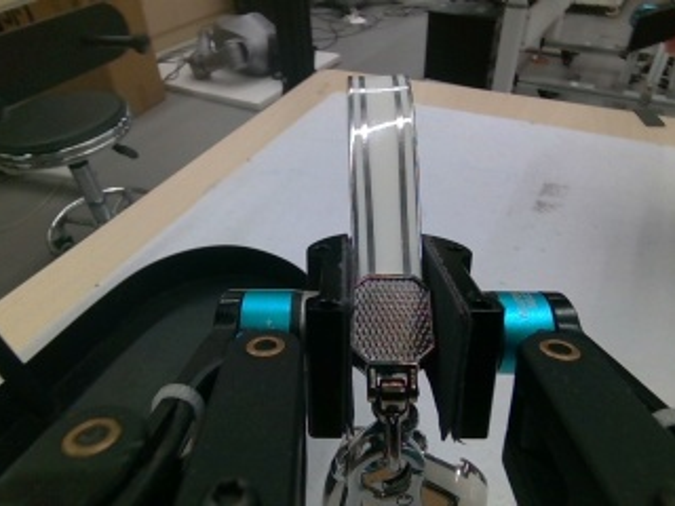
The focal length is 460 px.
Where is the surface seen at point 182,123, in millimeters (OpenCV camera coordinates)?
(-690, -578, 2038)

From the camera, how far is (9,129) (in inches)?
40.20

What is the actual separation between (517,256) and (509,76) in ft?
5.946

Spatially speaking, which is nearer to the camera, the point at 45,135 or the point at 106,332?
the point at 106,332

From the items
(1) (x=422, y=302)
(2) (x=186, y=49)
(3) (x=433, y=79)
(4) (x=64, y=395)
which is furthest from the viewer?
(2) (x=186, y=49)

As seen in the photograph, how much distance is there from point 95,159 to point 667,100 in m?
2.327

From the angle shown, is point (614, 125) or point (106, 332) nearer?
point (106, 332)

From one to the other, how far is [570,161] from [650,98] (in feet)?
6.060

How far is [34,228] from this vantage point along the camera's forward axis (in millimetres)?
1527

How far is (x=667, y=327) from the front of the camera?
0.981 feet

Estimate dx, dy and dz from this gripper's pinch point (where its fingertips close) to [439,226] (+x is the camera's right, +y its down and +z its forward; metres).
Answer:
(0.076, -0.030, 0.274)

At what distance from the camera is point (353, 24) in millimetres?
2995

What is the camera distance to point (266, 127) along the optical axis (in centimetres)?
58.6

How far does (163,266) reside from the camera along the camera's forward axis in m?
0.328

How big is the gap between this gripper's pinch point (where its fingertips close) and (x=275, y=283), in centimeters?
22.7

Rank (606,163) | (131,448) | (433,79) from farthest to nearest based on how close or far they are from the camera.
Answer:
1. (433,79)
2. (606,163)
3. (131,448)

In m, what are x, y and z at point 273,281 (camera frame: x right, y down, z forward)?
(-0.047, 0.021, 0.334)

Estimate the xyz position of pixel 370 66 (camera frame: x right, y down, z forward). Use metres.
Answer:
(0.174, -0.991, 2.425)

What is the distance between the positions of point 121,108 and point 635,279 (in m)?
1.106

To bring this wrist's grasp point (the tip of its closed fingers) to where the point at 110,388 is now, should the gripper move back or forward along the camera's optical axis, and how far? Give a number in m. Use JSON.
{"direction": "forward", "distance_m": 0.169}

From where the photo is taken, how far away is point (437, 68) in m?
2.095

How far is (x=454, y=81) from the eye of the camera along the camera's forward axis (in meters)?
2.083

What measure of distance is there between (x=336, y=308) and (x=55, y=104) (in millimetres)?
1297

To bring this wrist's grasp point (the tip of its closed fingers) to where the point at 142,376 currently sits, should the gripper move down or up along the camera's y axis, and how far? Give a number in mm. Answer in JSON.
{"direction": "down", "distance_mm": 71}

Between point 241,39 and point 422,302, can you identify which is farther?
point 241,39

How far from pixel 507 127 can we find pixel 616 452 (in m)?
0.519

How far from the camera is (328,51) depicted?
8.567 feet
